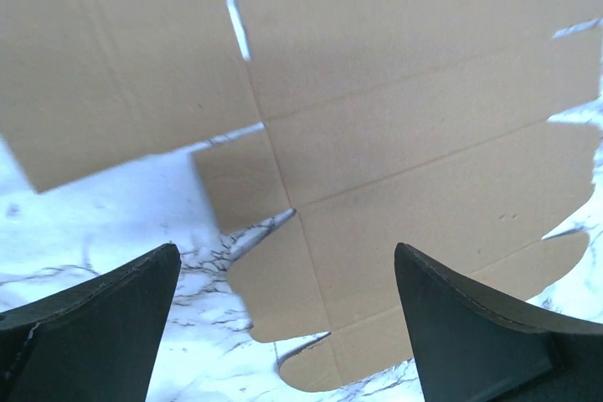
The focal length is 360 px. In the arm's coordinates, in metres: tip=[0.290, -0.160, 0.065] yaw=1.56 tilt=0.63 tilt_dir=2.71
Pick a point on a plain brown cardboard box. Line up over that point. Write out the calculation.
Plain brown cardboard box: pixel (105, 81)
Going straight down, the gripper lands at: (262, 214)
Offset right in the image ≈ -0.066 m
Offset up in the image ≈ 0.067 m
Image right, in the arm's axes = (cos(yaw), sin(yaw)) = (cos(1.56), sin(1.56)) = (0.011, 1.000)
Image up, in the arm's axes = (-sin(yaw), cos(yaw)) = (-1.000, 0.011)
Move = offset right × image right + offset up × image up = -0.066 × (0.011, 1.000) + 0.067 × (-1.000, 0.011) = (-0.068, -0.065) m
Target = tip + move = (0.290, -0.160) + (-0.068, -0.065) = (0.222, -0.225) m
Length of the move = √((-0.068)² + (-0.065)²) = 0.094 m
Lined up before the move (within 0.02 m)? 0.094 ≥ 0.02, so no
